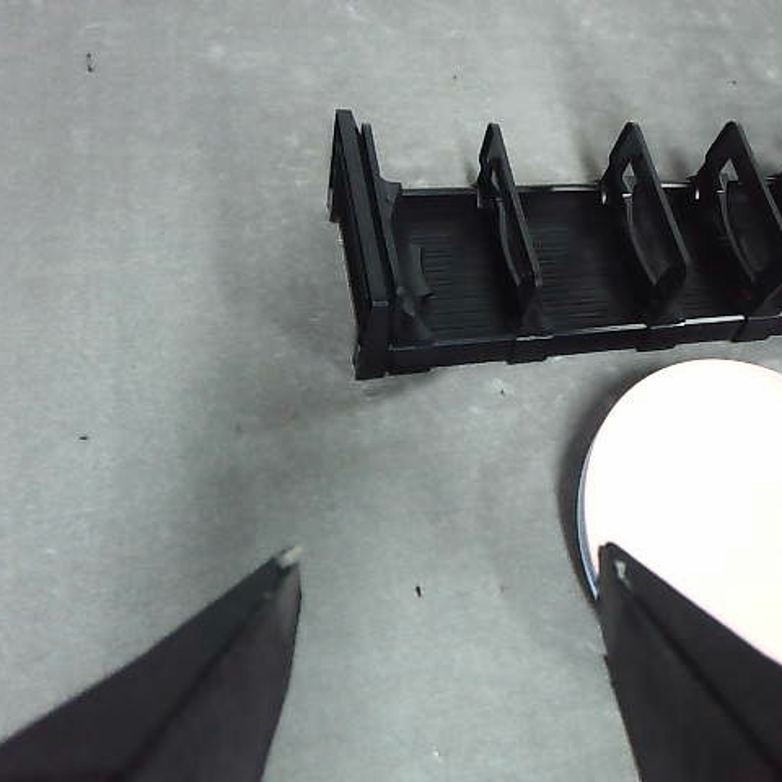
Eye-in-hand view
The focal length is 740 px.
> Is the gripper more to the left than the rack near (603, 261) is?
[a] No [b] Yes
[b]
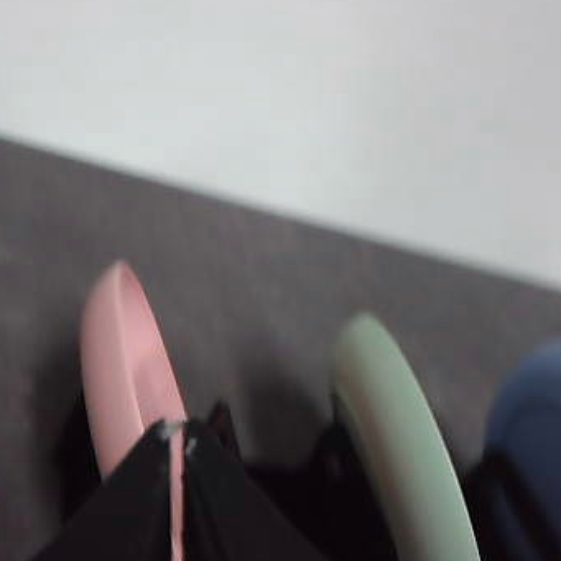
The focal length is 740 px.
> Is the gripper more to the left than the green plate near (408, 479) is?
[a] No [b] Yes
[b]
